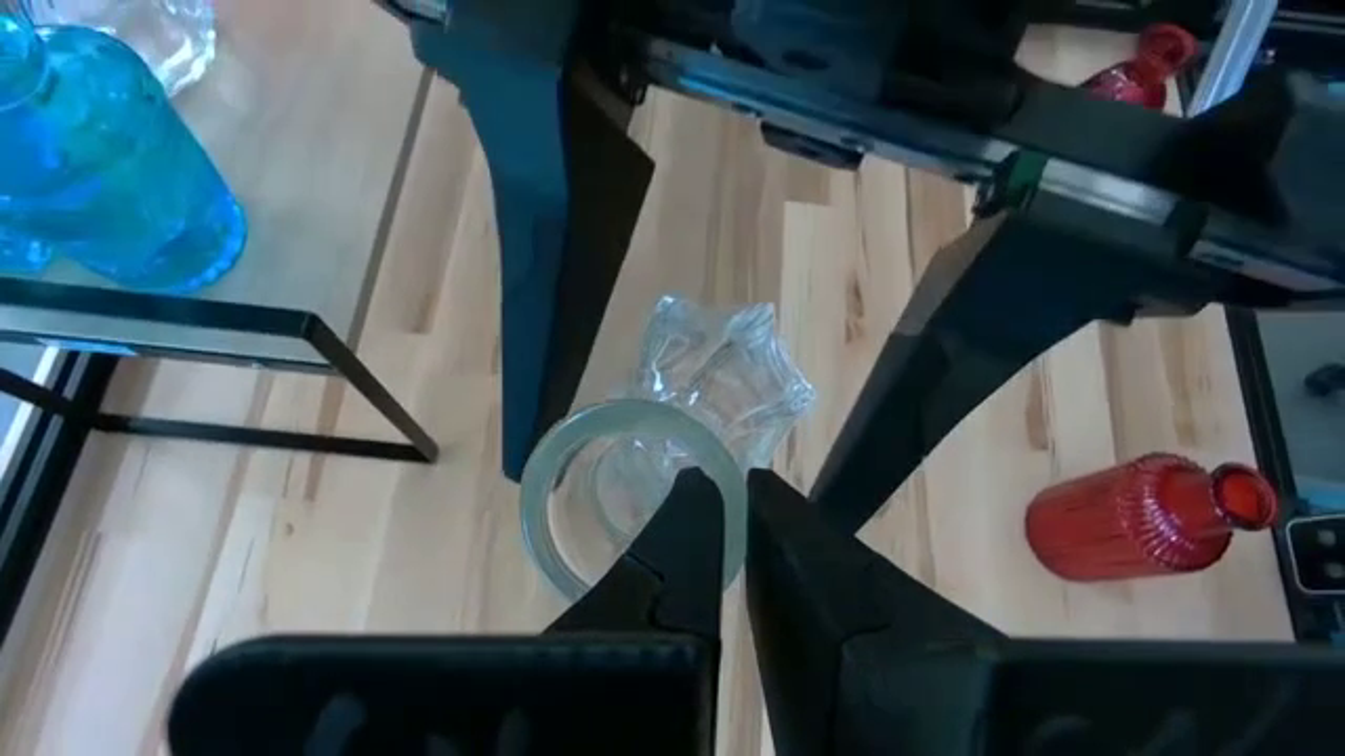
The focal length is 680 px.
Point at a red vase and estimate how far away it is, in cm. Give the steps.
Location: (1142, 517)
Endpoints: (1026, 529), (1276, 501)
Span in pixels = sqrt((1276 - 1026)**2 + (529 - 501)**2) = 252 px
Actual span ~ 12.8 cm
Depth = focal length * actual span / span in pixels = 680 * 12.8 / 252 = 34.5 cm
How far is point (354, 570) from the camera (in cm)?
38.2
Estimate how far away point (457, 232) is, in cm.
45.9
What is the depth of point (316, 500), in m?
0.393
